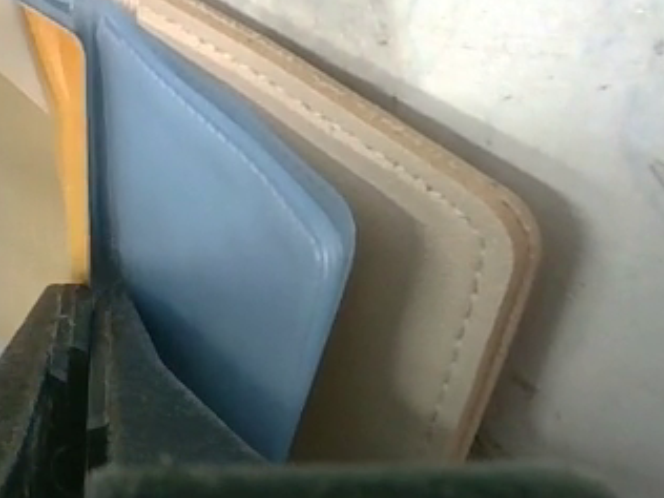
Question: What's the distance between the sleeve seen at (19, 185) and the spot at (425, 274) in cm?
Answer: 8.2 centimeters

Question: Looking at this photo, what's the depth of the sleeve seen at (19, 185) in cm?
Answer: 14.7 centimeters

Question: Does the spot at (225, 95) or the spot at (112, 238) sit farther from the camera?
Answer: the spot at (112, 238)

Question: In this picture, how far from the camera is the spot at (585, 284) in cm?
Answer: 8.7 centimeters

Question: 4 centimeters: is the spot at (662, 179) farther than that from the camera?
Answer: yes

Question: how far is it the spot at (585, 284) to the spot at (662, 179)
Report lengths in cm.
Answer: 1.3 centimeters

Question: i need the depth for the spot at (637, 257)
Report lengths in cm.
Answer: 8.3 centimeters

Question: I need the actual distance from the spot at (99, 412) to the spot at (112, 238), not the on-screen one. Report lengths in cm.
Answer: 4.6 centimeters

